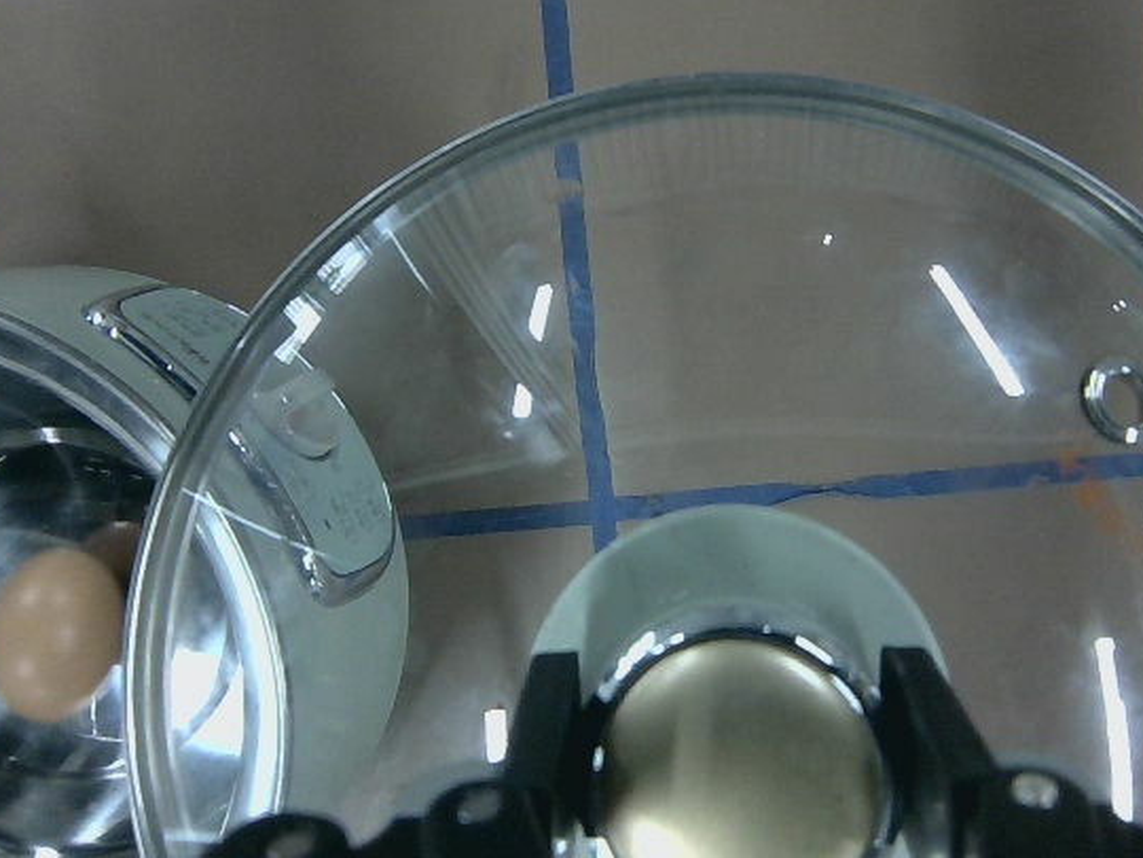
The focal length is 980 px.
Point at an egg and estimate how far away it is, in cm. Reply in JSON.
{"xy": [53, 615], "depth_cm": 35.8}
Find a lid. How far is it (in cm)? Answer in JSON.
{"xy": [845, 306], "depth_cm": 37.8}
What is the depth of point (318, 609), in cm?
29.5
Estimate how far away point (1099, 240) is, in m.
0.196
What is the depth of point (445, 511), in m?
0.397
